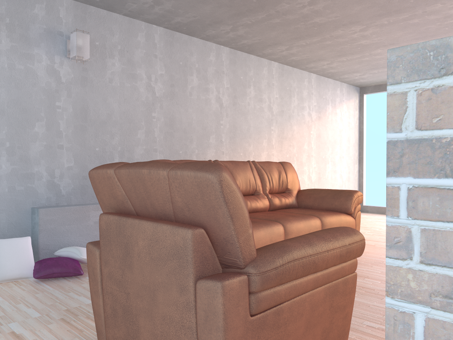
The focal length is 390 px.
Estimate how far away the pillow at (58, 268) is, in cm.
323.7
